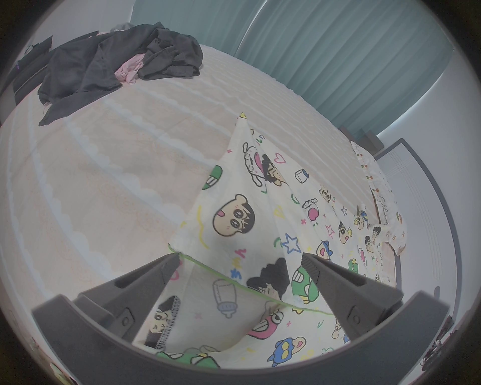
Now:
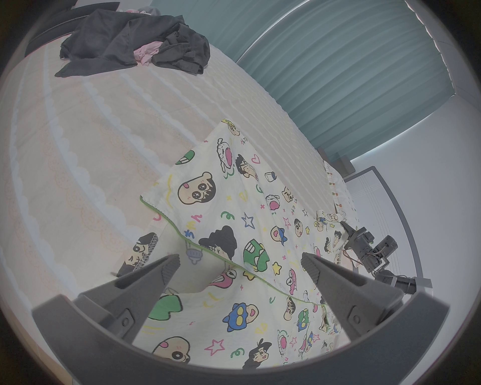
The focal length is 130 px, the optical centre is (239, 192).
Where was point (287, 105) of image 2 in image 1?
[298, 87]
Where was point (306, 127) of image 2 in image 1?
[323, 107]
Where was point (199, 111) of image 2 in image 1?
[202, 118]
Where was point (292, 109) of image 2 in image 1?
[304, 91]
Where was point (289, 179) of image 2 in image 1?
[322, 174]
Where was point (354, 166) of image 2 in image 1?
[382, 141]
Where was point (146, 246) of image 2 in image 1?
[168, 312]
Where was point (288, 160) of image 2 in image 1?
[316, 151]
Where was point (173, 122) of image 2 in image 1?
[173, 141]
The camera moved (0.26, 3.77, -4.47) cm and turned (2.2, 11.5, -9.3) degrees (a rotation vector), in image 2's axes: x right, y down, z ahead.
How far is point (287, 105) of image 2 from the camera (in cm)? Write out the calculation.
In image 1: (298, 87)
Lens distortion: too large to triangulate
Estimated depth ≈ 113.3 cm
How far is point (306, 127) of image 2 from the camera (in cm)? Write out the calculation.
In image 1: (323, 107)
Lens distortion: too large to triangulate
Estimated depth ≈ 123.9 cm
